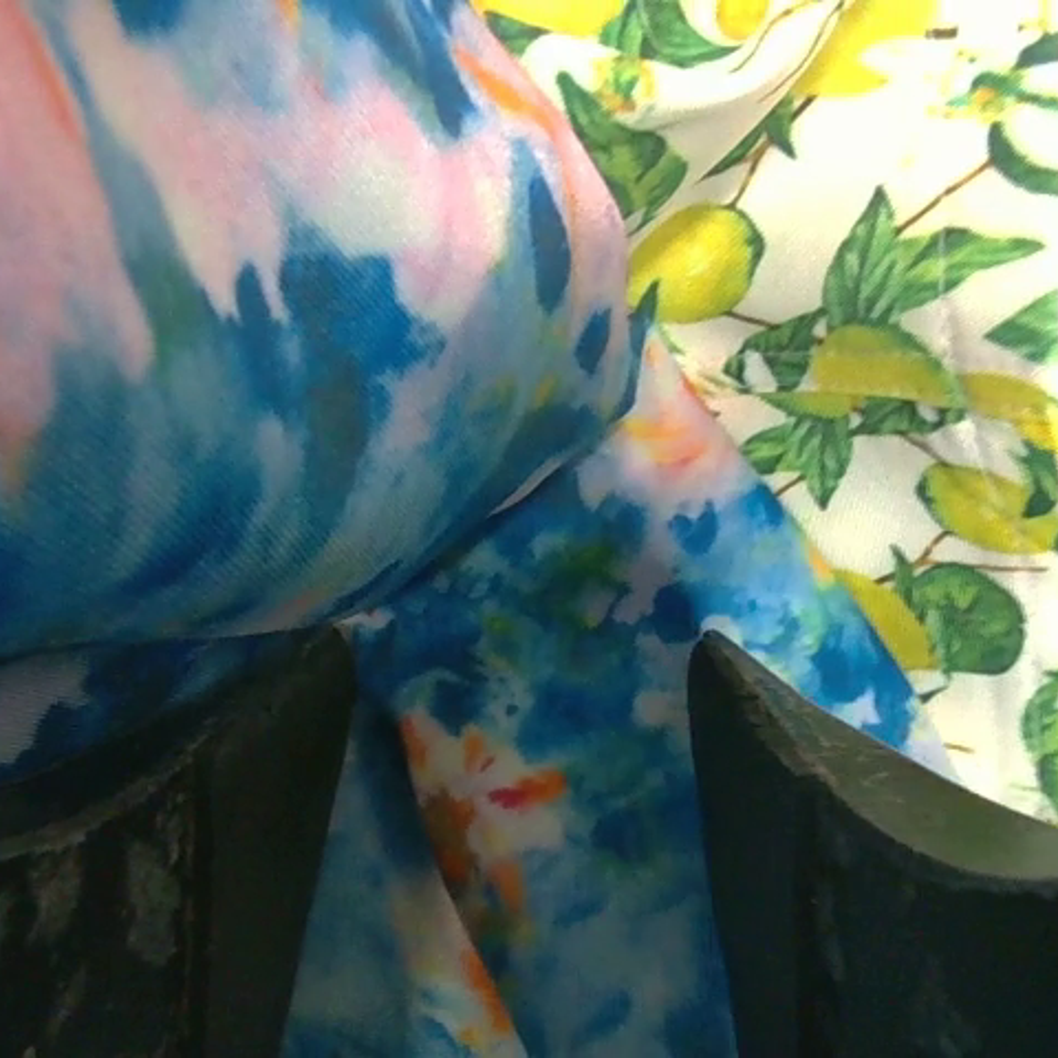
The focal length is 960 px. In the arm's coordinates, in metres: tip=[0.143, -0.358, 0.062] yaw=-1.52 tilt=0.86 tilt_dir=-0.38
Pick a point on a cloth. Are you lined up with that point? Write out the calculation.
Cloth: at (823, 137)
Going straight down, the gripper lands at: (511, 647)
Gap right in the picture ≈ 0.040 m
Gap up in the picture ≈ 0.077 m
Picture right, in the arm's axes = (cos(yaw), sin(yaw)) = (cos(-1.52), sin(-1.52)) = (0.051, -0.999)
Picture up, in the arm's axes = (-sin(yaw), cos(yaw)) = (0.999, 0.051)
Move = gap right × picture right + gap up × picture up = 0.040 × (0.051, -0.999) + 0.077 × (0.999, 0.051) = (0.079, -0.036) m
New position = tip + move = (0.143, -0.358) + (0.079, -0.036) = (0.222, -0.394) m
Distance to move = √(0.079² + (-0.036)²) = 0.087 m
Lined up (within 0.02 m)? 0.087 ≥ 0.02, so no
